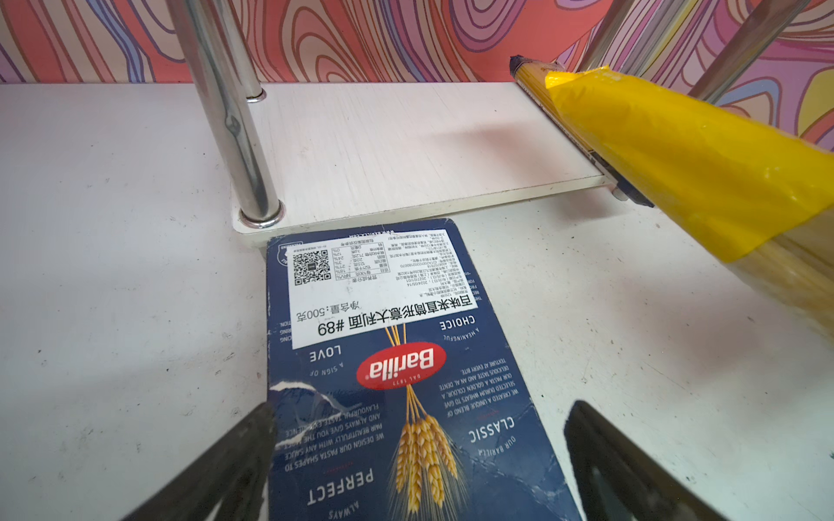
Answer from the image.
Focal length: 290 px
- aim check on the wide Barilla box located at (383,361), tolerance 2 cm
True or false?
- false
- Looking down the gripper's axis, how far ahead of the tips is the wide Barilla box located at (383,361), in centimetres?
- About 5.7 cm.
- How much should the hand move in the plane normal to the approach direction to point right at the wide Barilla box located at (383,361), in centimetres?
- Left 2.0 cm, down 3.4 cm.
